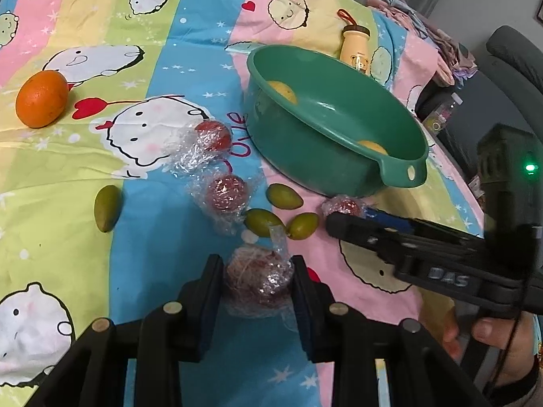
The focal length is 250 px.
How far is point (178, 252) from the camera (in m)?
0.149
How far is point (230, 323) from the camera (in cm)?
13.0
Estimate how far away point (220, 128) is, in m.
0.193
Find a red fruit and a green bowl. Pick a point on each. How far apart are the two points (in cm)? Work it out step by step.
Red fruit: pixel (228, 192), depth ≈ 16.4 cm
Green bowl: pixel (310, 138), depth ≈ 17.0 cm
Gap in the image plane ≈ 7.0 cm
Depth gap = 17.0 - 16.4 = 0.6 cm
Total distance = √(gap in the image plane² + depth gap²) = √(7.0² + 0.6²) = 7.0 cm
